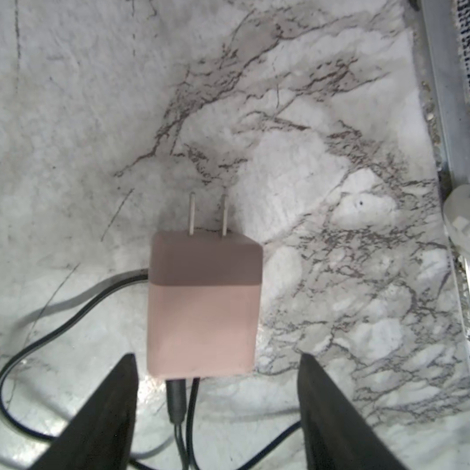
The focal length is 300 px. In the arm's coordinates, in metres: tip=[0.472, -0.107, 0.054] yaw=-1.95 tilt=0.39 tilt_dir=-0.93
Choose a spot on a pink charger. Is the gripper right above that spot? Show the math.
Pink charger: at (203, 307)
Going straight down, the gripper lands at: (215, 352)
Offset right in the picture ~ -0.004 m
Offset up in the picture ~ 0.017 m
Picture right, in the arm's axes = (cos(yaw), sin(yaw)) = (cos(-1.95), sin(-1.95)) = (-0.370, -0.929)
Picture up, in the arm's axes = (-sin(yaw), cos(yaw)) = (0.929, -0.370)
Move = offset right * picture right + offset up * picture up = -0.004 * (-0.370, -0.929) + 0.017 * (0.929, -0.370) = (0.017, -0.003) m
New position = tip + move = (0.472, -0.107) + (0.017, -0.003) = (0.489, -0.110) m
Length of the move = sqrt(0.017**2 + (-0.003)**2) = 0.017 m
Lined up (within 0.02 m)? 0.017 < 0.02, so yes
